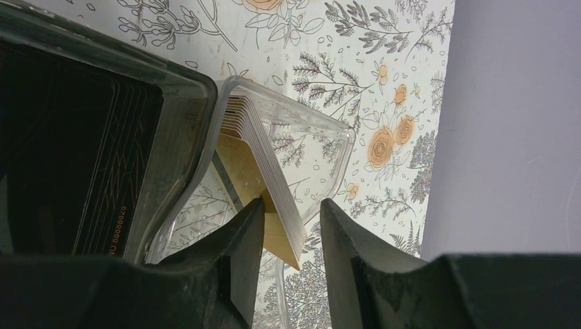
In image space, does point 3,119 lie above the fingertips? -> yes
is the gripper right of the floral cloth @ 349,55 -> no
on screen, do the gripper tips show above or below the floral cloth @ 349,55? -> below
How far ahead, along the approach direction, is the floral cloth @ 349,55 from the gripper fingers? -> approximately 13.4 centimetres
